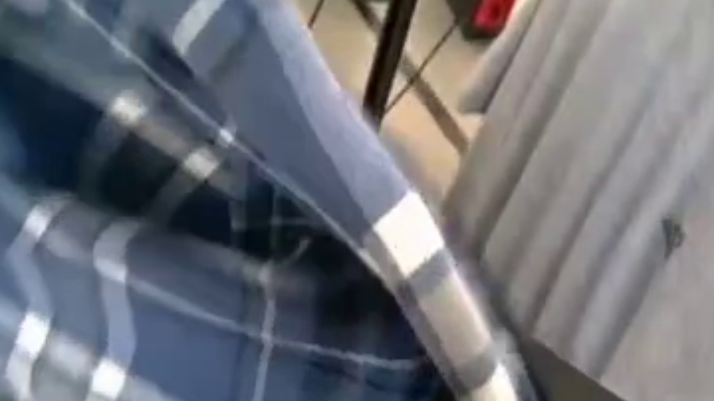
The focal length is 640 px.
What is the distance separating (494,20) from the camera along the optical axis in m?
2.401

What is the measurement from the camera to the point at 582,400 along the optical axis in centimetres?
7.4

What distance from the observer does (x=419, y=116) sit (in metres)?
2.072

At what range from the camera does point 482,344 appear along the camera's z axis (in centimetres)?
7.3

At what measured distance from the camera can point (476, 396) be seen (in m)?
0.073

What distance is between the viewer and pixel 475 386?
7.1 cm
